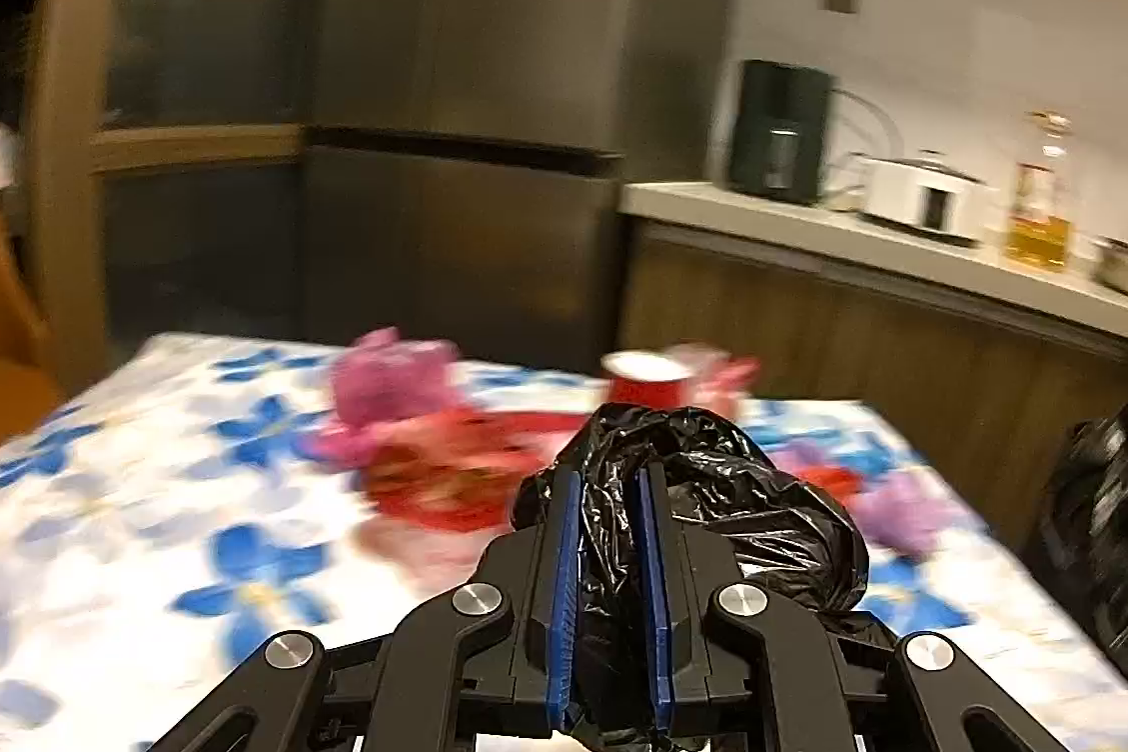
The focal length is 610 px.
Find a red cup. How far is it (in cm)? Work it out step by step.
Location: (647, 387)
Edges: (608, 380), (689, 380)
Size in pixels = 689 - 608 = 81 px
Actual size: about 5.1 cm
Depth = focal length * actual size / size in pixels = 610 * 5.1 / 81 = 38.4 cm
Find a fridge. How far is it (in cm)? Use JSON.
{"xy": [518, 47], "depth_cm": 89.8}
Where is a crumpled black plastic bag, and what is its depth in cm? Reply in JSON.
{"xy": [747, 499], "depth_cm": 12.9}
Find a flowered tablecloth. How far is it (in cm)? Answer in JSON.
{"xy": [118, 549], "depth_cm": 22.6}
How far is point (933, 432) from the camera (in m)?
0.92
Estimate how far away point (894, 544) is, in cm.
35.9
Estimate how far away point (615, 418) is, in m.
0.14
